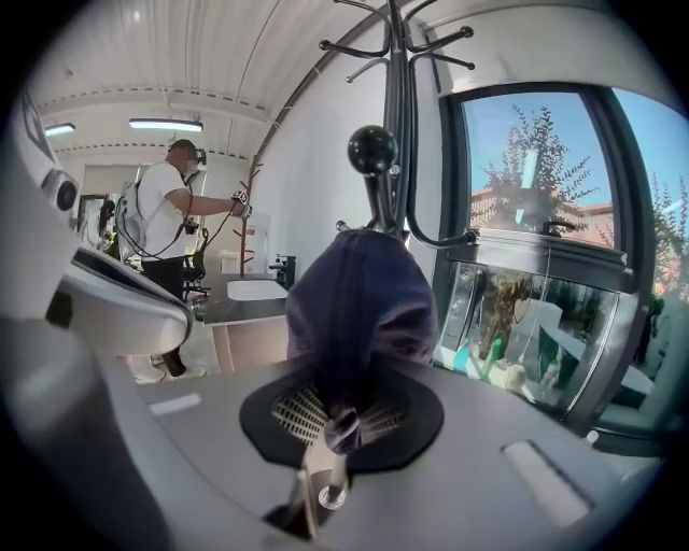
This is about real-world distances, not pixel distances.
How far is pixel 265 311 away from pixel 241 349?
15.2 cm

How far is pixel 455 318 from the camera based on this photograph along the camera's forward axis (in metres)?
0.652

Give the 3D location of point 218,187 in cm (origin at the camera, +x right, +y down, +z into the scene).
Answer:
(-253.2, -166.8, 248.7)

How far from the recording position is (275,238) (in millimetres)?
1292

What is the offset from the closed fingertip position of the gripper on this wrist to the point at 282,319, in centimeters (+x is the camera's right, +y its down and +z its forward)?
(-21.7, 11.0, 42.6)

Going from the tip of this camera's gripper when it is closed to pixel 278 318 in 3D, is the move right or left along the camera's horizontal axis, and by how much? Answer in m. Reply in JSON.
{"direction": "left", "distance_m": 0.228}

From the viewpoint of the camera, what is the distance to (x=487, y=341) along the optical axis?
21.40 inches

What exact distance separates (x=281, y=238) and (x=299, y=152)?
0.649m

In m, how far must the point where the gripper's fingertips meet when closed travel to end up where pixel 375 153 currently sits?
0.114

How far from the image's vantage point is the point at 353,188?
576mm

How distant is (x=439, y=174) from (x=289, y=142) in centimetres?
136.5

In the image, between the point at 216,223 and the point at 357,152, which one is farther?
the point at 216,223

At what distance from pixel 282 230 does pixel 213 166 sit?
3.060m

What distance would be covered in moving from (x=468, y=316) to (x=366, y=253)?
0.777 m

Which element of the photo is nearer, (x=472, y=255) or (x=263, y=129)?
(x=472, y=255)

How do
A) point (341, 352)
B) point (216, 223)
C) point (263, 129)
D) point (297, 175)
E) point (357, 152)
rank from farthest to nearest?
point (216, 223) > point (263, 129) > point (297, 175) > point (341, 352) > point (357, 152)

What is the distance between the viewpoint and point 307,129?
926mm

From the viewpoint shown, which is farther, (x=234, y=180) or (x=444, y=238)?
(x=234, y=180)

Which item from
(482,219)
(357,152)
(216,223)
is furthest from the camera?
(216,223)

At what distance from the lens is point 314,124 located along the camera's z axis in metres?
0.847

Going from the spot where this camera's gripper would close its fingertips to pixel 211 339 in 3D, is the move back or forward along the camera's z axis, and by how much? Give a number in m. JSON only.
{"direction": "forward", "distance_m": 0.283}

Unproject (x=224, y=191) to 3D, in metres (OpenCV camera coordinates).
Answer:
(-2.413, -1.609, 2.563)

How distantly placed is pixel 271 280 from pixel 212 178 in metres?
3.204

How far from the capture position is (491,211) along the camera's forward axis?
0.452 meters

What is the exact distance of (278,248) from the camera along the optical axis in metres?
1.220

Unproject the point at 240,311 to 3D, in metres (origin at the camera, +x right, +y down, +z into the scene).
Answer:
(-0.369, 0.136, 0.499)

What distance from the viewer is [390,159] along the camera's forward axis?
0.207ft
